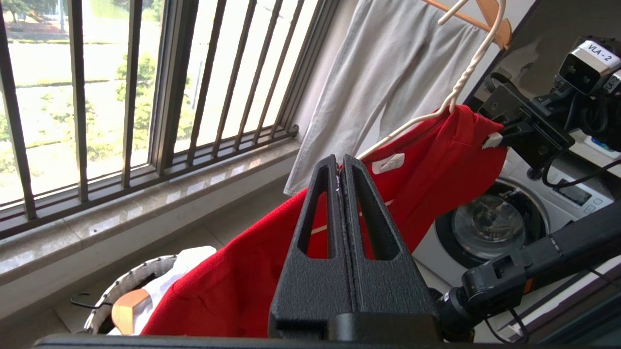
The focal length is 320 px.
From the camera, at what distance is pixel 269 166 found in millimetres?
1577

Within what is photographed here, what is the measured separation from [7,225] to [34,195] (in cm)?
10.1

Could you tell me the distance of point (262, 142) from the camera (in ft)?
5.069

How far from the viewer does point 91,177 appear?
99.2 centimetres

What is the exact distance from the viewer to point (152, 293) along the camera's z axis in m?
0.801

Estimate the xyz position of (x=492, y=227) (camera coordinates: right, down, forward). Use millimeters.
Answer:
(779, 215, 1346)

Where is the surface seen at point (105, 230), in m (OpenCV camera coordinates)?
(-0.632, 0.164, 0.958)

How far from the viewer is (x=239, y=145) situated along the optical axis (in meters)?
1.436

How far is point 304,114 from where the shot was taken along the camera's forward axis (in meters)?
1.640

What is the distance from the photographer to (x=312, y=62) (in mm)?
1485

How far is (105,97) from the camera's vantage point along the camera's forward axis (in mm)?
853

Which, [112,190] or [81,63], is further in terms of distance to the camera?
[112,190]

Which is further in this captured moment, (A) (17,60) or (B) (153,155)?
(B) (153,155)

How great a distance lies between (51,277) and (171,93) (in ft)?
2.115

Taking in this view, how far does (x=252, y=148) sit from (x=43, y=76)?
85.9 centimetres

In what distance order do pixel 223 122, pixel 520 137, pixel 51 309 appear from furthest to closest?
pixel 223 122 → pixel 51 309 → pixel 520 137

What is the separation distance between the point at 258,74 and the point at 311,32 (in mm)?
310
